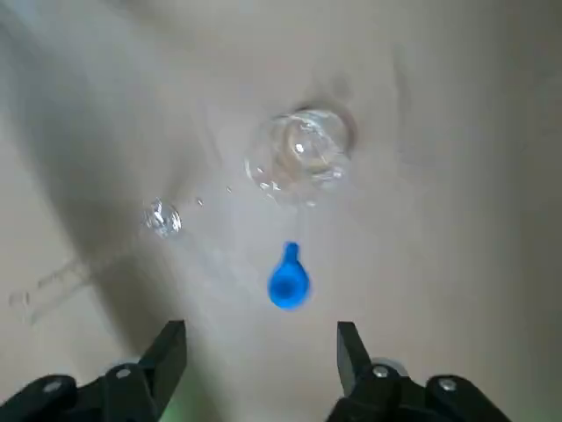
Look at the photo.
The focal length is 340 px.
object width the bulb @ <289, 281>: 2.8 centimeters.
